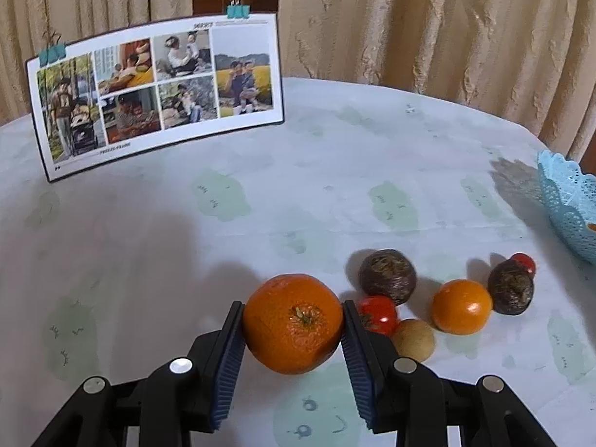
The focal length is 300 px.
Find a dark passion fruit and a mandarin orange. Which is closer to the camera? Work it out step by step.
Dark passion fruit: pixel (387, 276), depth ~ 17.8 cm
Mandarin orange: pixel (292, 324), depth ~ 9.8 cm
Comparison: 9.8 < 17.8
Answer: mandarin orange
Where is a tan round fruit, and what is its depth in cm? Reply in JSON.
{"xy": [414, 340], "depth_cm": 14.9}
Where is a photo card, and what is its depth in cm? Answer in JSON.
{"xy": [155, 94], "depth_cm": 27.0}
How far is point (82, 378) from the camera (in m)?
0.128
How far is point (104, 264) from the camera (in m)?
0.187
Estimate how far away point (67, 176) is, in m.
0.256
